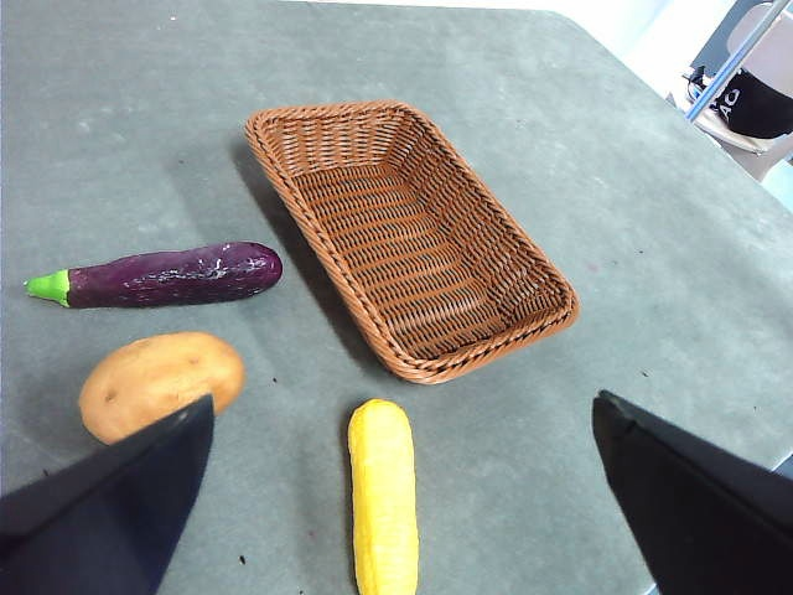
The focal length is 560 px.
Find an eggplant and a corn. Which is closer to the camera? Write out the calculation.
Eggplant: at (227, 272), depth ≈ 41.7 cm
Corn: at (378, 436), depth ≈ 36.6 cm
Depths: 36.6 < 41.7
Closer to the camera: corn
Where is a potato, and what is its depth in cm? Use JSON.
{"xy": [161, 372], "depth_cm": 33.1}
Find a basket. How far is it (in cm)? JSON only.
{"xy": [447, 288], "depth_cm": 51.9}
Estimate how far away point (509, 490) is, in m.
0.42
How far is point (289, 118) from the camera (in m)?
0.51
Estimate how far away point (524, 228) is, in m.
0.62
